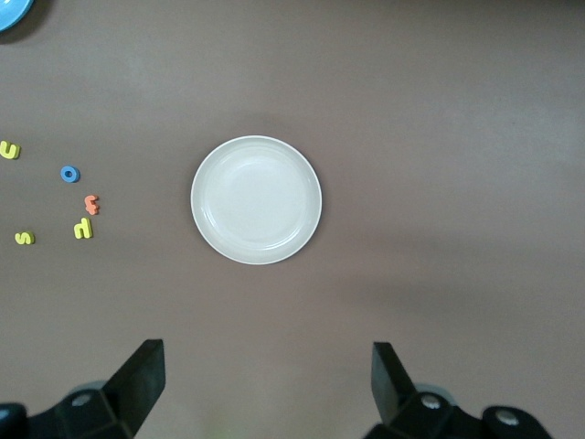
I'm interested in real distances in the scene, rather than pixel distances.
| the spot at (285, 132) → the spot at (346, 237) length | 0.19 meters |
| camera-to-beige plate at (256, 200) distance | 0.56 meters |
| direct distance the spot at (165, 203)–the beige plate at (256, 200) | 0.15 meters |
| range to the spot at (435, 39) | 0.51 meters |
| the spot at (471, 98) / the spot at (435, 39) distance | 0.10 meters |
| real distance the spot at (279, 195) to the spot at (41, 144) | 0.38 meters |
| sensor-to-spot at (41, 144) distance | 0.55 meters |
